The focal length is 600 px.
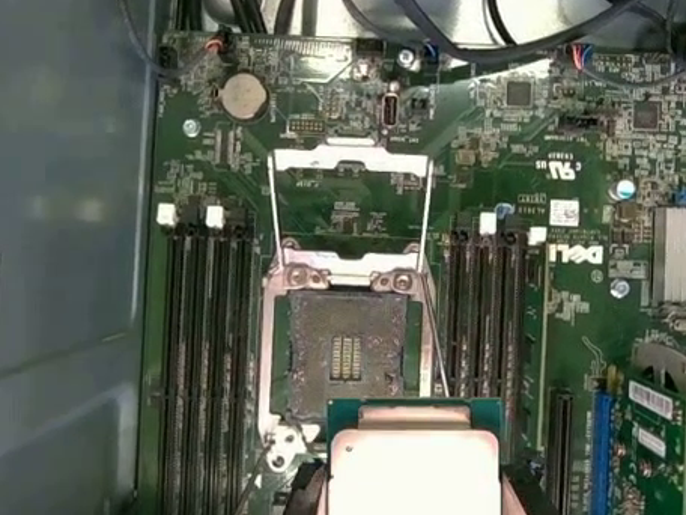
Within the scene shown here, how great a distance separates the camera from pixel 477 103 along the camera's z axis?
26.4 cm

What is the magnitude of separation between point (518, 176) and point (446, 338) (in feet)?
0.259

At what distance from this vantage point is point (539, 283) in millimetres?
258

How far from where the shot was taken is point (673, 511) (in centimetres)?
19.8

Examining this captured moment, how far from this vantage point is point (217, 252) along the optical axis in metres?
0.266

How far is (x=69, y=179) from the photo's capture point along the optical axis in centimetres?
20.4

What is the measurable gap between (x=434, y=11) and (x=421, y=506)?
0.222m

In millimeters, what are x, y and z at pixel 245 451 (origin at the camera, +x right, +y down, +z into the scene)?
(-43, 86, 270)

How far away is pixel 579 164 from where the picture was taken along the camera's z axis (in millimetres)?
261

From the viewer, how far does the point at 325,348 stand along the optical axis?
266mm

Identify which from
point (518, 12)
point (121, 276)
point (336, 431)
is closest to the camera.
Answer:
point (336, 431)

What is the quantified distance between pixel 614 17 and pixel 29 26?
222 millimetres

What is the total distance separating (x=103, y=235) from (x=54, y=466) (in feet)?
0.271

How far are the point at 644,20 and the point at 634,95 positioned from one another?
0.123 ft

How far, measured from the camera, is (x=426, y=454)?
0.149 meters

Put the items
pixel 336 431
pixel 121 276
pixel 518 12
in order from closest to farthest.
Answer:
1. pixel 336 431
2. pixel 121 276
3. pixel 518 12

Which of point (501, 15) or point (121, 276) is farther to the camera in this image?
point (501, 15)

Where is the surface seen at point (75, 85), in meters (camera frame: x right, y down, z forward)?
(-0.089, -0.058, 0.202)

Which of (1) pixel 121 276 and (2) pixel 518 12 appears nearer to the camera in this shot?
(1) pixel 121 276

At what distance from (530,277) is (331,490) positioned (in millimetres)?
145

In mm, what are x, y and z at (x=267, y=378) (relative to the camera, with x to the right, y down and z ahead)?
(-33, 53, 268)

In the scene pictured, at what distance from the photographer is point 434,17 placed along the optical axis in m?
0.277

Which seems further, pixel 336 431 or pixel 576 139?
pixel 576 139
